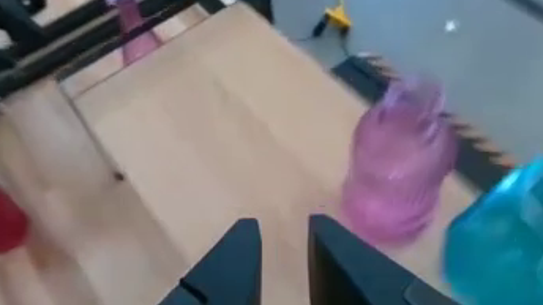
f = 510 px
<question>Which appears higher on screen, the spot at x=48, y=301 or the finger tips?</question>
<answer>The finger tips.</answer>
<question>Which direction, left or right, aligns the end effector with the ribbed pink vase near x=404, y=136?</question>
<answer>right</answer>
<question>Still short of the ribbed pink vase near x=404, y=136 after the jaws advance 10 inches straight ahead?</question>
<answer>No.</answer>
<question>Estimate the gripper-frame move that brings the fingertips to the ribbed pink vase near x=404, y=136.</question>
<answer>Right 3.3 inches, down 1.5 inches, forward 6.9 inches.</answer>
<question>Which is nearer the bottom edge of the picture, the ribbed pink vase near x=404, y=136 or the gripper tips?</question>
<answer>The gripper tips.</answer>
